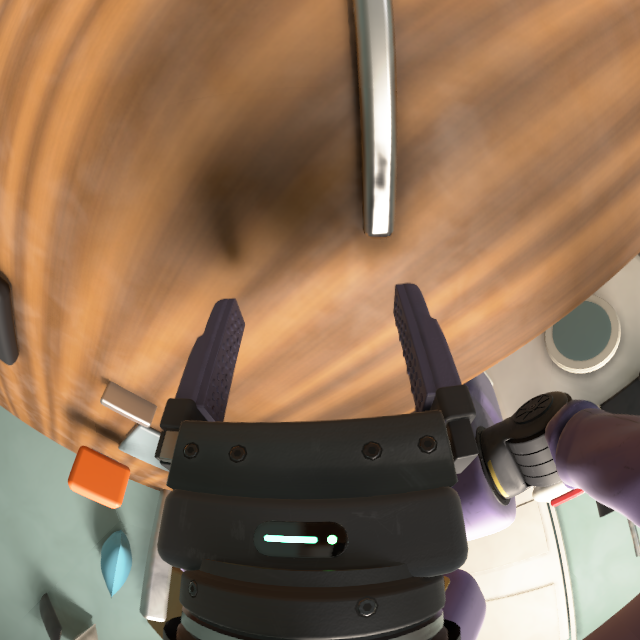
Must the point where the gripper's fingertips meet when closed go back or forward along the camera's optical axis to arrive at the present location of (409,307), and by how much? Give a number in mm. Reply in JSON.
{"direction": "back", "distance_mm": 20}

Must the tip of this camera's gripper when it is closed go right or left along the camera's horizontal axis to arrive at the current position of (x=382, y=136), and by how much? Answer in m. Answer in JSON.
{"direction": "right", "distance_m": 0.026}

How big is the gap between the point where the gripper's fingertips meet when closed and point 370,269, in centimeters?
4.1

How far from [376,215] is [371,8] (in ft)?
0.291

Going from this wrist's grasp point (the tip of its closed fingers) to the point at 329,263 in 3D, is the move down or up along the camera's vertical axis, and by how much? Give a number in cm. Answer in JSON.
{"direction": "up", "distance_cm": 2.2}

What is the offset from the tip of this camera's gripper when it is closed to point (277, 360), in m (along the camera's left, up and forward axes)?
(0.027, -0.035, 0.071)

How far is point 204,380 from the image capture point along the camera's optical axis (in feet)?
0.311

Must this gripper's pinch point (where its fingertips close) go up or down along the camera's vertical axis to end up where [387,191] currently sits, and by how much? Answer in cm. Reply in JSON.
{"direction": "up", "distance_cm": 4.7}

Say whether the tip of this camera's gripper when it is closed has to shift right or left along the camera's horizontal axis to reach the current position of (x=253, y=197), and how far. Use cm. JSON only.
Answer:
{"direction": "left", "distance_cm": 2.9}

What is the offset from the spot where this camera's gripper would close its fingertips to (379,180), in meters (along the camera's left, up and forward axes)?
(-0.026, 0.051, -0.019)

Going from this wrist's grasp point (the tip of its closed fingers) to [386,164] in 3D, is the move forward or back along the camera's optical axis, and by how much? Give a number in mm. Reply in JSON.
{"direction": "back", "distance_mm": 24}

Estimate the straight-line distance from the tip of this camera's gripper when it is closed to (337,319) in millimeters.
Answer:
48

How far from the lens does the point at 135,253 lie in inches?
5.65

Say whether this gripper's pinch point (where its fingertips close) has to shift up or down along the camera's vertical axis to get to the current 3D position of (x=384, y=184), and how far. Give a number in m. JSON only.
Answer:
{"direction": "up", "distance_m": 0.049}

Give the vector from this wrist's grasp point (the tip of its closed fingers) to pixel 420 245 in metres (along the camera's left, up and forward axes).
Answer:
(-0.053, 0.031, 0.012)

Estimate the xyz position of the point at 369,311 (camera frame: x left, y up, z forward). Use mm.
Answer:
(-29, 5, 172)

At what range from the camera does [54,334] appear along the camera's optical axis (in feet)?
0.623

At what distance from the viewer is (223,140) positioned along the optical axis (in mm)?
107
